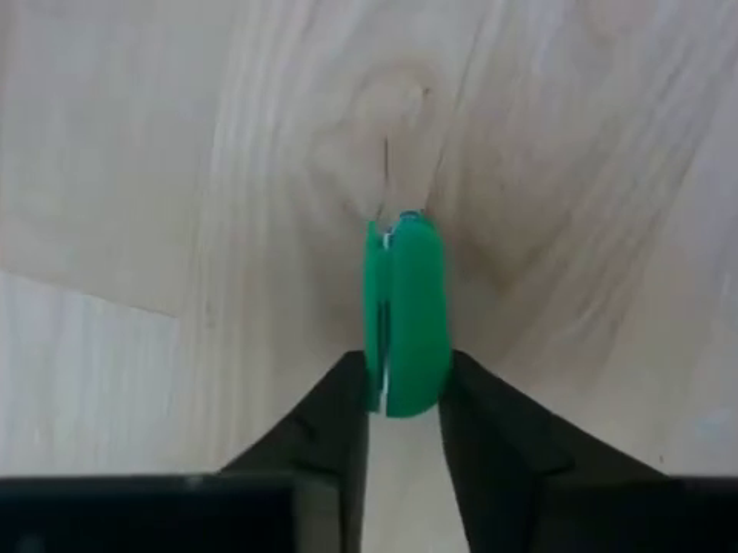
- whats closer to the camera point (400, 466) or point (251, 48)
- Point (251, 48)
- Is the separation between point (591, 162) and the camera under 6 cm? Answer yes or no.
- No
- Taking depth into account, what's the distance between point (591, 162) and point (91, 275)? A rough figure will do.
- About 11 cm
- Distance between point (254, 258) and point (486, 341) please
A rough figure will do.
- About 5 cm
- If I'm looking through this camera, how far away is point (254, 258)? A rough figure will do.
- About 11 cm
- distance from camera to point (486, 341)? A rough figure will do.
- About 11 cm
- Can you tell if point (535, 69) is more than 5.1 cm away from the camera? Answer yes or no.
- Yes
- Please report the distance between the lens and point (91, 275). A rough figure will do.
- About 11 cm
